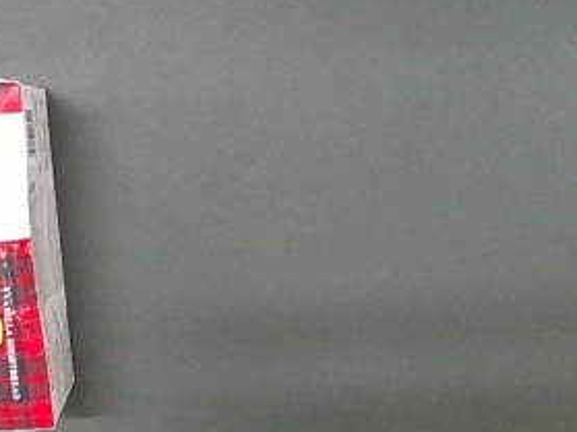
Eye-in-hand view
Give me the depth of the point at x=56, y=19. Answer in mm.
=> Depth: 499 mm.
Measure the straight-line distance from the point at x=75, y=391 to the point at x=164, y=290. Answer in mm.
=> Close to 106 mm.
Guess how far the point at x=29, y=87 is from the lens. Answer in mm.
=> Roughly 495 mm.
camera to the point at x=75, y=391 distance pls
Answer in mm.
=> It's roughly 558 mm from the lens.
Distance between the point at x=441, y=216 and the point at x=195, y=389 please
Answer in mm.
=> They're about 203 mm apart.
